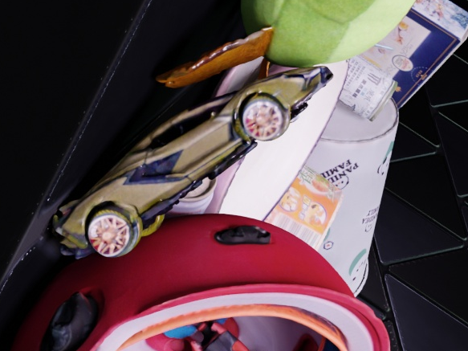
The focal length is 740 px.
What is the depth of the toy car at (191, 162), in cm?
36.6
